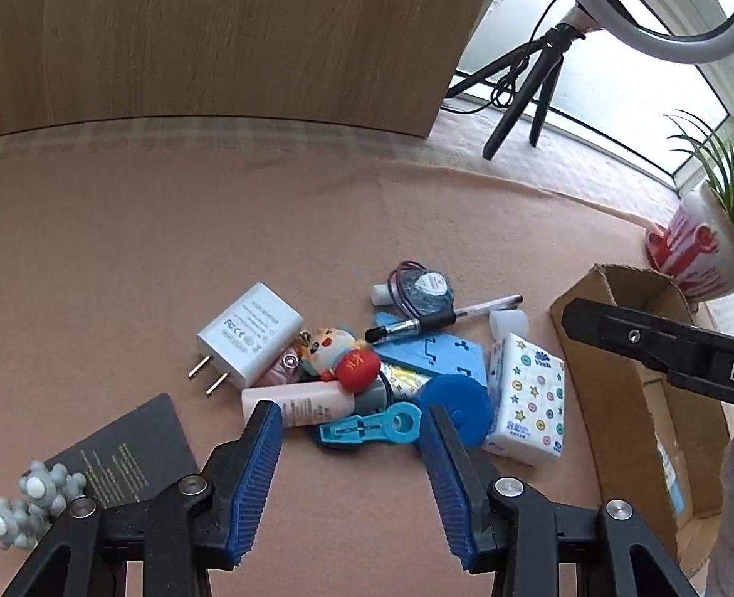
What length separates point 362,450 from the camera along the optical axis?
0.649ft

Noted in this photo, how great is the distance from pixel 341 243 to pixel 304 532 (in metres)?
0.18

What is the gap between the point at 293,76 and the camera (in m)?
0.30

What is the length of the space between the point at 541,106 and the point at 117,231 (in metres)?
0.50

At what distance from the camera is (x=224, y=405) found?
0.607ft

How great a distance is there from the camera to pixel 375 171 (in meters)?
0.32

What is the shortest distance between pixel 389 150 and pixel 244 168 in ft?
0.48

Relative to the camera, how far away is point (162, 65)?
24.5cm

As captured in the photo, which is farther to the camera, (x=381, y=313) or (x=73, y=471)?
(x=381, y=313)

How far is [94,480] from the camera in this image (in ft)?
0.45

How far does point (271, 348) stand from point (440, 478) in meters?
0.12

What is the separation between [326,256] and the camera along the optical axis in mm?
256

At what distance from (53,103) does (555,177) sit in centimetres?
58.3

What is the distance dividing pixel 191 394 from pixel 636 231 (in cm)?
61.9

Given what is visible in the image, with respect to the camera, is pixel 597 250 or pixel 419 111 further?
pixel 597 250

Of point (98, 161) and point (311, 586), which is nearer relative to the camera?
point (311, 586)

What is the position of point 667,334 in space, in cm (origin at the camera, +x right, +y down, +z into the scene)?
(11.1, 1.2, 11.0)

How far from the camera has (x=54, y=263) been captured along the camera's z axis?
183 millimetres

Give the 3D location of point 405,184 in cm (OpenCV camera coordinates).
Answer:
(3.4, -9.9, 32.4)

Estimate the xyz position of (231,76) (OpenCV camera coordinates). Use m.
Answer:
(-0.114, -0.192, 0.277)

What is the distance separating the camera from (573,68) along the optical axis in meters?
0.49

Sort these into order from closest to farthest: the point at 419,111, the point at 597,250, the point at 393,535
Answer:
the point at 393,535
the point at 419,111
the point at 597,250

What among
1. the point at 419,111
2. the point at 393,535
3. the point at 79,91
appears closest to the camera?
the point at 393,535
